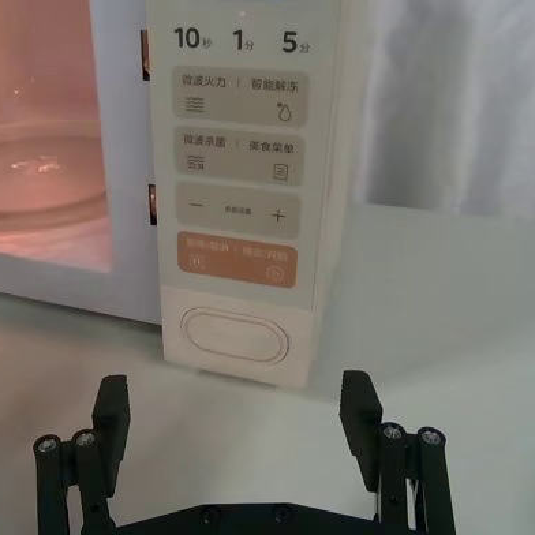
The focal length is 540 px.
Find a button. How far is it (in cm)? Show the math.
Location: (259, 213)
Edge pixels: (177, 203), (299, 217)
Size in pixels = √((299 − 177)² + (217 − 203)²) = 123 px
Physical size ≈ 5.7 cm
Depth = focal length × physical size / size in pixels = 540 × 5.7 / 123 = 25.0 cm
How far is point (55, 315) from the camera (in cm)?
35.7
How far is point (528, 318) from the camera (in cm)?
36.0
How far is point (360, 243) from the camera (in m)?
0.448
